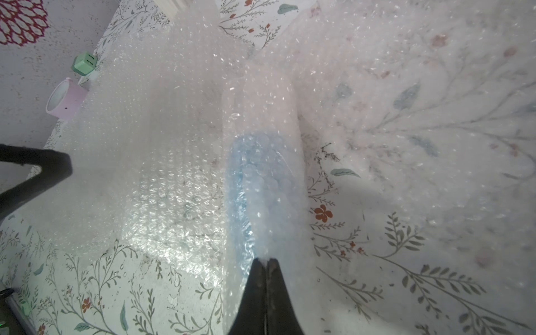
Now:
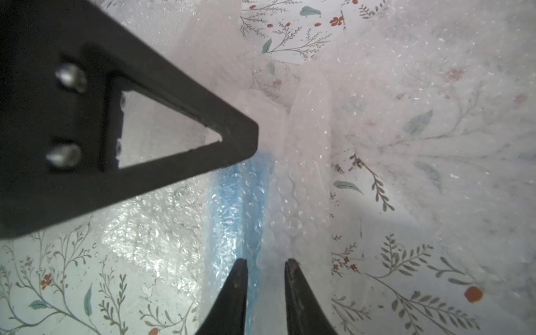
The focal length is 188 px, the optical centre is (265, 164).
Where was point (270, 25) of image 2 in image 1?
[251, 30]
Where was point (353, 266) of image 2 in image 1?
[359, 250]
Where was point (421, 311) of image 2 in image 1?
[432, 283]
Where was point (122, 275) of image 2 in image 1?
[149, 290]
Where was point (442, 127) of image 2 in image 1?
[432, 97]
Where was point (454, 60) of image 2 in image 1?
[436, 26]
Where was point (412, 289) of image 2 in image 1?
[420, 263]
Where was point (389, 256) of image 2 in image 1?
[394, 235]
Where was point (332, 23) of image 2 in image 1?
[309, 15]
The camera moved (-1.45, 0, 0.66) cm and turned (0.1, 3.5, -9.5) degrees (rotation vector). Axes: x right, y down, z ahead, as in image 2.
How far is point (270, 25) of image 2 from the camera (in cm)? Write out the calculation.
Match in image 1: (251, 30)
Lens distortion: small, but non-square pixels can throw off triangulation
Depth ≈ 27.6 cm
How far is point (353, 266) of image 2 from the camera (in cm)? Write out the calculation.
Match in image 1: (359, 250)
Lens distortion: small, but non-square pixels can throw off triangulation
Depth ≈ 14.7 cm
